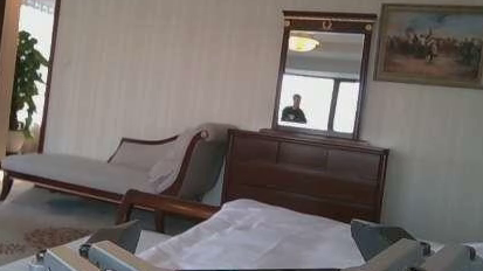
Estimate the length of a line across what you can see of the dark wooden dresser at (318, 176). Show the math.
Physical size ≈ 111.4 cm
Opposite edges: (226, 165), (383, 185)
Size in the image = sqrt((383 - 226)^2 + (185 - 165)^2) = 158 px
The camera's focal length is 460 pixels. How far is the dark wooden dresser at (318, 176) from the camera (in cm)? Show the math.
Depth = focal length * physical size / size in the image = 460 * 111.4 / 158 = 324.3 cm
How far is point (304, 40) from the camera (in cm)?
371.6
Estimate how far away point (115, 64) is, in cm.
432.7
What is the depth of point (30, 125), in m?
5.77
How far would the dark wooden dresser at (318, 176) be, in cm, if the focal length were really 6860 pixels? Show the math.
Depth = focal length * physical size / size in the image = 6860 * 111.4 / 158 = 4836.7 cm
